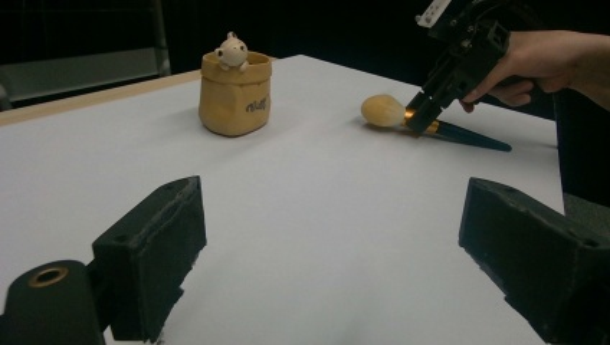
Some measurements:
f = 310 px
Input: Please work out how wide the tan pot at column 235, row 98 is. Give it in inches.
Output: About 3.0 inches.
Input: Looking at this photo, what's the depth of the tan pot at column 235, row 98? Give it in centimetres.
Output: Close to 32.8 centimetres.
